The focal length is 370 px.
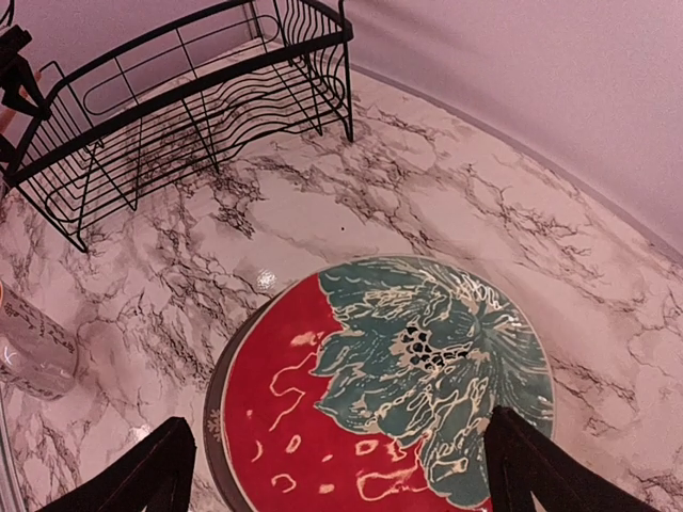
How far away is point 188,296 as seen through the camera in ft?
1.154

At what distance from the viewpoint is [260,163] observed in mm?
458

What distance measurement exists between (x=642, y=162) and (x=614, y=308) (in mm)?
171

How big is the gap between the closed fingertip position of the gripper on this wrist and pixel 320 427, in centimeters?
14.1

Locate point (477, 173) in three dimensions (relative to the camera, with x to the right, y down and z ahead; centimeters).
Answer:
(16.6, -9.2, 39.6)

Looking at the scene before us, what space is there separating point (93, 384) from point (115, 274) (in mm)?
136

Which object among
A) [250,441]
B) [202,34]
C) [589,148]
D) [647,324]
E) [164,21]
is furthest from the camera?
[202,34]

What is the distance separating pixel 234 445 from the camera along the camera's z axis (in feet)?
0.683

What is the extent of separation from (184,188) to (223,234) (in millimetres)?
117

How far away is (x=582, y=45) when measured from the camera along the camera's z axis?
0.922 ft

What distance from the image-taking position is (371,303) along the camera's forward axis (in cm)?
26.2

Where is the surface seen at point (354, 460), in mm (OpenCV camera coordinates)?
(13, 128, 204)

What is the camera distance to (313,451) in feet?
0.687

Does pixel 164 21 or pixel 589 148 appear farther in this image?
pixel 164 21

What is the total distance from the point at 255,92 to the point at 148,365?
46.3 centimetres

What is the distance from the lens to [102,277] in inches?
15.08

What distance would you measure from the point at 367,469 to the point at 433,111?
0.450 m

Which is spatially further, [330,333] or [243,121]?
[243,121]

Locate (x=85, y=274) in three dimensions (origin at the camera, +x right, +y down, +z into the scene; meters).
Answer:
(-0.312, 0.027, 0.391)

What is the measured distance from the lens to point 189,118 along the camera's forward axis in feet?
1.852

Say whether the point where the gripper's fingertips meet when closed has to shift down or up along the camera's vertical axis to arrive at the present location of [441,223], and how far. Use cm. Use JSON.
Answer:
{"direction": "up", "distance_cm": 8.1}

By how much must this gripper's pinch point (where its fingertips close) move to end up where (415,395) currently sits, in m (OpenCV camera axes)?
(0.051, 0.040, 0.127)

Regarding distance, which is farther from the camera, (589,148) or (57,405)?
(589,148)

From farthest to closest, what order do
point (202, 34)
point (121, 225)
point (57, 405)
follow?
point (202, 34), point (121, 225), point (57, 405)

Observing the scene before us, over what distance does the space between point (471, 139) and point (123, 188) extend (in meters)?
0.495

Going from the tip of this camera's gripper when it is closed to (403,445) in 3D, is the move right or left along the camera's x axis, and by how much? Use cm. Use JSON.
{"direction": "right", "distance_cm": 4.2}

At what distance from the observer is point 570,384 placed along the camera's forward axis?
246 millimetres
